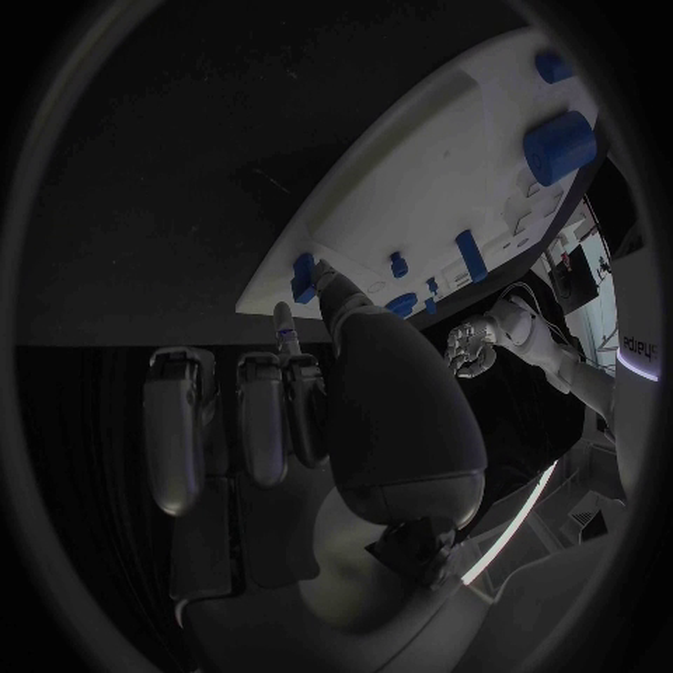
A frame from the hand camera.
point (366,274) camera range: 7 inches.
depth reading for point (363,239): 5 inches.
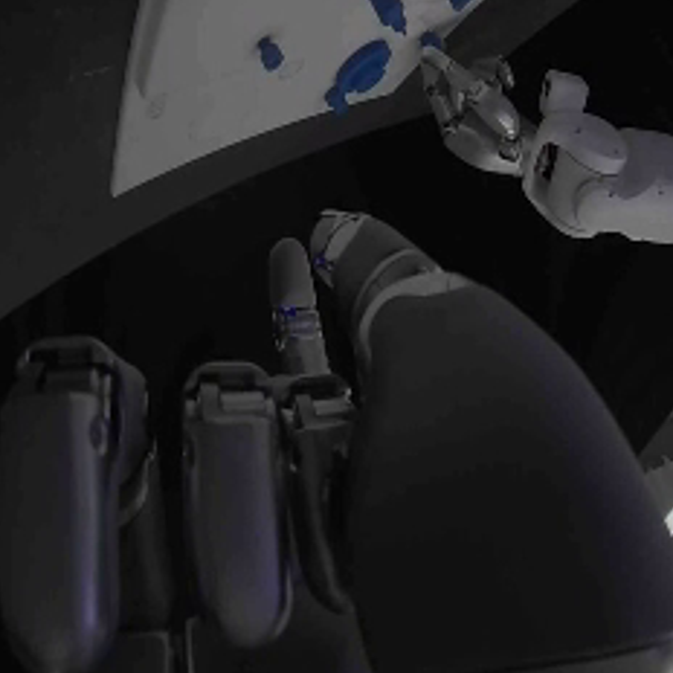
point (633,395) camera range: 38 inches.
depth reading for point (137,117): 9 inches.
